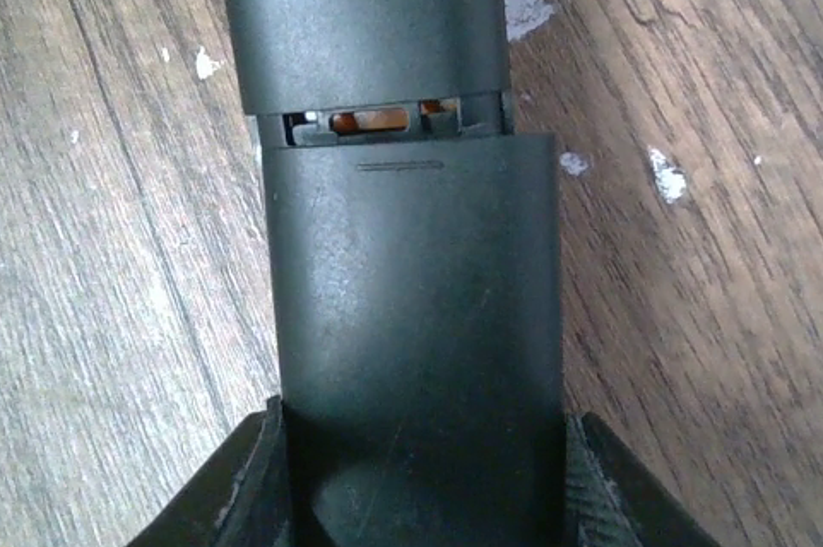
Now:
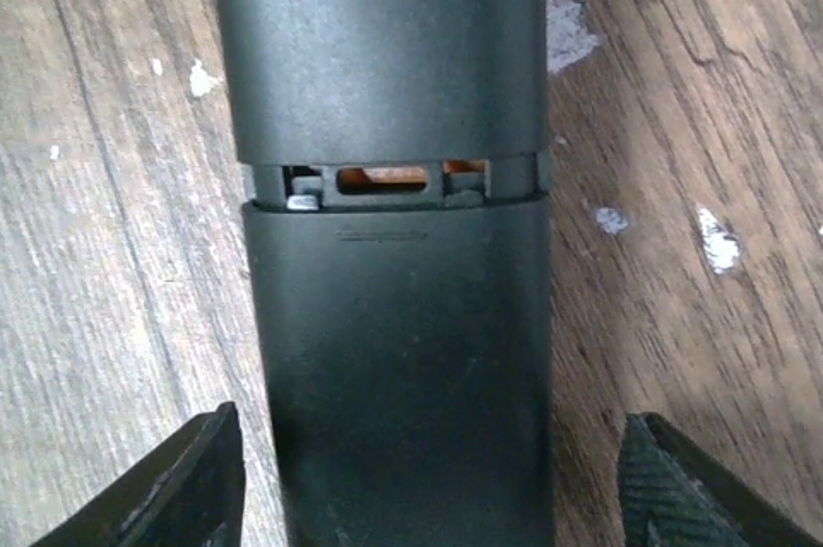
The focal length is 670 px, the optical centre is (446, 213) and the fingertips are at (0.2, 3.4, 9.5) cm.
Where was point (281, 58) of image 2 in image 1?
[279, 20]
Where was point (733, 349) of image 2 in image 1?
[686, 269]
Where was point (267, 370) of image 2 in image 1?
[280, 314]
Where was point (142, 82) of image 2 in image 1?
[153, 70]
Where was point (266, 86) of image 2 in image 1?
[266, 44]
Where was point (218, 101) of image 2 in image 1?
[220, 82]
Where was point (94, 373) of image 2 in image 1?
[118, 331]
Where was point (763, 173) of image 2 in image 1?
[703, 114]
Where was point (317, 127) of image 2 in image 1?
[311, 77]
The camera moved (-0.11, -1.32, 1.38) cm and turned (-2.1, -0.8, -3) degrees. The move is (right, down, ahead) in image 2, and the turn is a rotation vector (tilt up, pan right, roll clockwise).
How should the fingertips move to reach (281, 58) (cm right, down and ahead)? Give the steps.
Same point in image 1: (279, 20)
Lens distortion: small
Corrected for the turn = (279, 20) rotated by (2.1, 0.8, 3) degrees = (298, -15)
Disparity in y = -15 - 58 = -73 px
Pixels from centre = -15 - 213 = -228 px
Depth = (focal length * move down - pixels from centre * move ahead) / disparity = (670 * (-1.32) - (-228) * 1.38) / (-73) = (-884.4 - (-314.64)) / (-73) = -569.76 / (-73) = 7.8 cm
Right of the camera = (x - centre x) * depth / focal length = (281 - 446) * 7.8 / 670 = -1.9 cm
Down from the camera = (y - centre y) * depth / focal length = (58 - 213) * 7.8 / 670 = -1.8 cm
Offset = (right, down, depth) - fingertips = (-1.9, -1.8, 7.8) - (0.2, 3.4, 9.5) = (-2.1, -5.2, -1.7) cm
Between the fingers? no
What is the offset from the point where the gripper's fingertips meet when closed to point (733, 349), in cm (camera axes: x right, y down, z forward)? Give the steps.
Same point in image 1: (686, 269)
Lens distortion: small
Corrected for the turn = (686, 269) rotated by (2.1, 0.8, 3) degrees = (693, 257)
Disparity in y = 257 - 349 = -92 px
Pixels from centre = 257 - 213 = 44 px
Depth = (focal length * move down - pixels from centre * move ahead) / disparity = (670 * (-1.32) - 44 * 1.38) / (-92) = (-884.4 - 60.72) / (-92) = -945.12 / (-92) = 10.3 cm
Right of the camera = (x - centre x) * depth / focal length = (733 - 446) * 10.3 / 670 = 4.4 cm
Down from the camera = (y - centre y) * depth / focal length = (349 - 213) * 10.3 / 670 = 2.1 cm
Offset = (right, down, depth) - fingertips = (4.4, 2.1, 10.3) - (0.2, 3.4, 9.5) = (4.2, -1.3, 0.8) cm
Between the fingers? maybe
